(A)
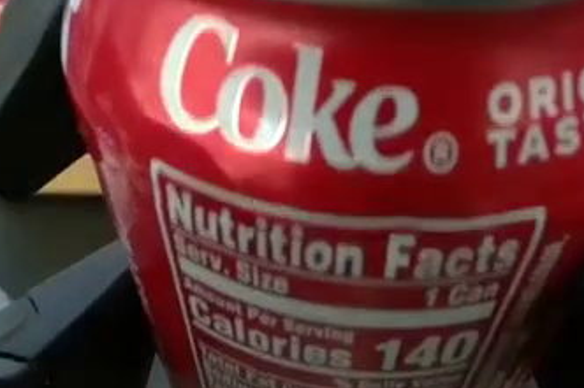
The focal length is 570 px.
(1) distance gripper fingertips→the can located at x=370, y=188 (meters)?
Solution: I'd put it at 0.064 m.
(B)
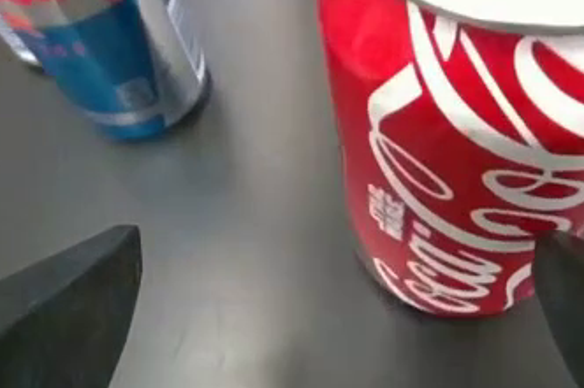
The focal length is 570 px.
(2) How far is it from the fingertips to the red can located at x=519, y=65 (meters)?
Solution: My estimate: 0.051 m.
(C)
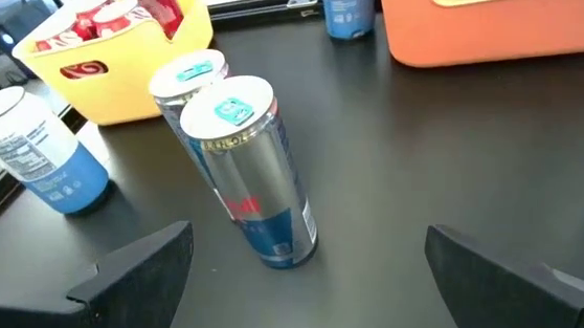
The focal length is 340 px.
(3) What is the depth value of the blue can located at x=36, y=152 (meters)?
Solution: Its depth is about 0.302 m.
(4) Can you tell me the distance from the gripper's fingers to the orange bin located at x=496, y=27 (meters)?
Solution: Something like 0.330 m.
